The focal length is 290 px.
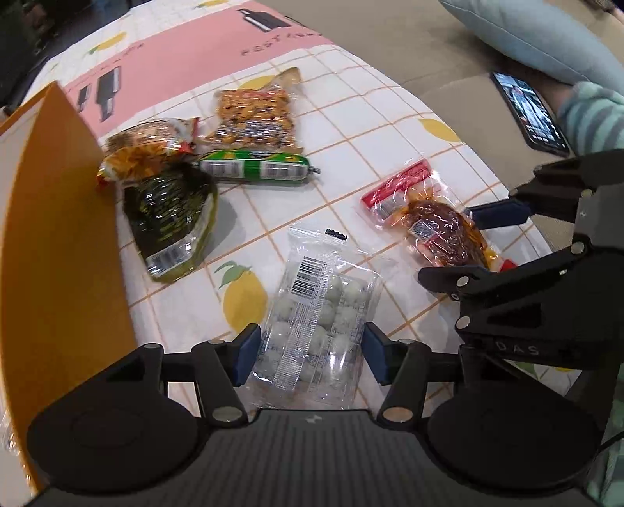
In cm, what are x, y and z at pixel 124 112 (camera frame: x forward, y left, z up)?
(25.6, 22.3, 17.5)

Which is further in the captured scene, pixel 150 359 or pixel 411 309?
pixel 411 309

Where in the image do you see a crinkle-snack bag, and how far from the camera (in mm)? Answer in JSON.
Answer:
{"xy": [148, 148], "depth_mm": 172}

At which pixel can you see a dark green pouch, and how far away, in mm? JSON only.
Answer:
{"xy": [172, 222], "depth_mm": 173}

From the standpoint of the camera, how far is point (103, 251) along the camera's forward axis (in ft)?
0.522

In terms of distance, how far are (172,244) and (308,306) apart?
10.0cm

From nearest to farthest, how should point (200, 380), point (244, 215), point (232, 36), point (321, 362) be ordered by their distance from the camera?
point (200, 380)
point (321, 362)
point (244, 215)
point (232, 36)

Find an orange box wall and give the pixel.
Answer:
(59, 254)

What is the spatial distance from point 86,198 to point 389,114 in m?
0.260

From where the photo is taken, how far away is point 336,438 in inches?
1.98

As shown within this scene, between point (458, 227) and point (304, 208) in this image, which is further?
point (304, 208)

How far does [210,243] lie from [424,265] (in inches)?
5.74

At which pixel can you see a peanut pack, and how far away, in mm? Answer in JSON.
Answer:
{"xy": [254, 117], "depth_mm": 211}

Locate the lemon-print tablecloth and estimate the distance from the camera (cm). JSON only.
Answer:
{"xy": [389, 113], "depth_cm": 24.1}

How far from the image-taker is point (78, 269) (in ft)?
0.395

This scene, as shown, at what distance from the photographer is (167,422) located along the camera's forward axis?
0.052m

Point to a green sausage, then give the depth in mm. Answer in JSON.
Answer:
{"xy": [257, 170], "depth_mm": 192}

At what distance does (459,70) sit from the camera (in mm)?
302

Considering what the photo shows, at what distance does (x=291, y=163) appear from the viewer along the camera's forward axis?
0.190m

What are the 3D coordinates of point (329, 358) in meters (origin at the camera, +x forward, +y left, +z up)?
(0.136, -0.008, -0.048)

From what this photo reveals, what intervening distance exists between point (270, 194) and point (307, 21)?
0.358 metres

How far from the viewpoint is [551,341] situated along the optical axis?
69 millimetres

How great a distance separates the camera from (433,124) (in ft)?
0.777
